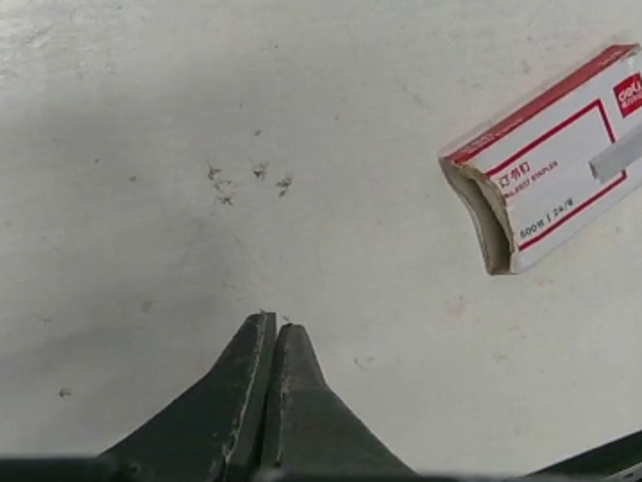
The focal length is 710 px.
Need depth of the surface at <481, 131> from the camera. Depth: 20.1 cm.
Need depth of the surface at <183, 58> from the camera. Depth: 16.5 cm.
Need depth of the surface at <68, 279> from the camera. Depth: 16.5 cm.
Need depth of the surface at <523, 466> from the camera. Depth: 23.4 cm.
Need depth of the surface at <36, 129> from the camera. Depth: 15.6 cm.
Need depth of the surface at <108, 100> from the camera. Depth: 16.0 cm.
